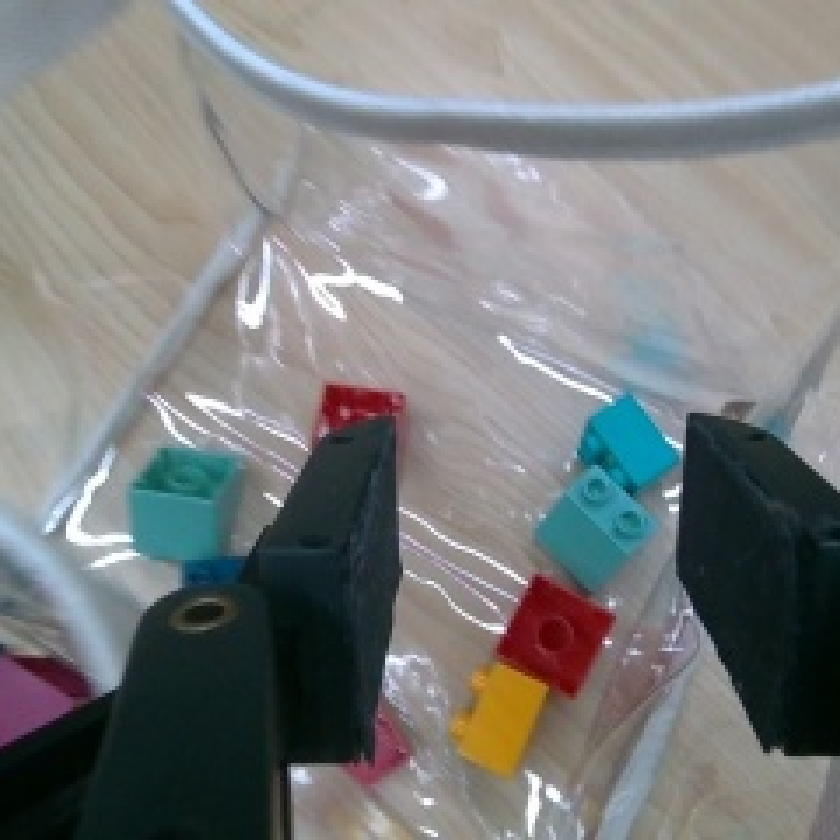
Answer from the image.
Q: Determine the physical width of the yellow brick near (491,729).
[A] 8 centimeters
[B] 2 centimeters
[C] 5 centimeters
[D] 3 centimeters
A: B
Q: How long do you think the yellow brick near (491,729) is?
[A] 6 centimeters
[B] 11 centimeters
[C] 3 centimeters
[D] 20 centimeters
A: C
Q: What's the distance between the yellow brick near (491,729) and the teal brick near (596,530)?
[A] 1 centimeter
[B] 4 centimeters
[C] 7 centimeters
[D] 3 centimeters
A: C
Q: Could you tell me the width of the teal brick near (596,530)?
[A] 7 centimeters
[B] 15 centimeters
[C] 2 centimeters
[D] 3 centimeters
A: D
